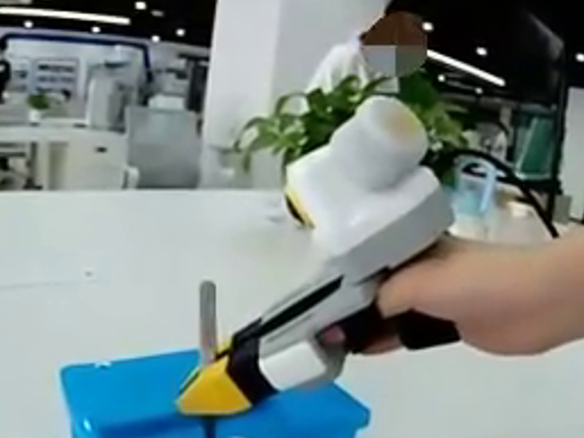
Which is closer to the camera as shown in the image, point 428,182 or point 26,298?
point 428,182

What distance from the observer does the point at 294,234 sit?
0.942m

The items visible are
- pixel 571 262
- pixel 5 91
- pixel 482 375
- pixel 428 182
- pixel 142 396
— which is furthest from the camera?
pixel 5 91

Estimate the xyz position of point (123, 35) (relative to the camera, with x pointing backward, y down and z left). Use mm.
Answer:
(-4578, -1961, 1746)

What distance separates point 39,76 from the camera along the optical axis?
4263 millimetres

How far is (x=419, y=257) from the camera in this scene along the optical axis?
0.232 meters

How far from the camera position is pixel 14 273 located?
1.775 feet

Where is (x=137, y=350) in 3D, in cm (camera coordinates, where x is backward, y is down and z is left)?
(-41.8, 12.3, 14.3)

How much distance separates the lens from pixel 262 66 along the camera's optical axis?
9.887 feet

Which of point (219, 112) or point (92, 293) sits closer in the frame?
point (92, 293)

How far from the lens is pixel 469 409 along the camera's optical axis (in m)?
0.388

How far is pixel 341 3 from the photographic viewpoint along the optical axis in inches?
120.55

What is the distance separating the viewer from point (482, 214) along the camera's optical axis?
805 mm

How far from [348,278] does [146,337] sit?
11.41 inches

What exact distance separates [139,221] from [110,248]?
7.73 inches

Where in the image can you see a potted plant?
(344,114)

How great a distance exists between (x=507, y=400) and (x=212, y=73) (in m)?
3.466

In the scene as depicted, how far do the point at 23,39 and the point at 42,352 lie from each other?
4952 millimetres
